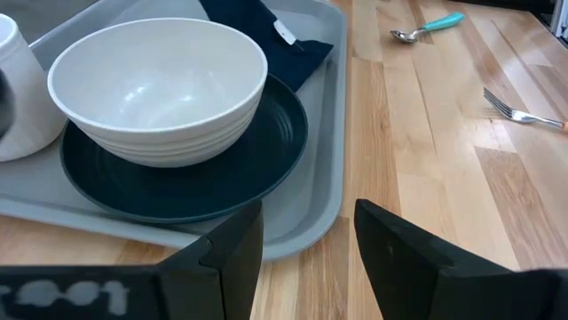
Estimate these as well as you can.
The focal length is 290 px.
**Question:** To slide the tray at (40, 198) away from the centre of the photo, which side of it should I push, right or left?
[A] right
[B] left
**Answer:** A

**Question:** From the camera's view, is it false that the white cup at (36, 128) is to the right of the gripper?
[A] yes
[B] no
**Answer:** A

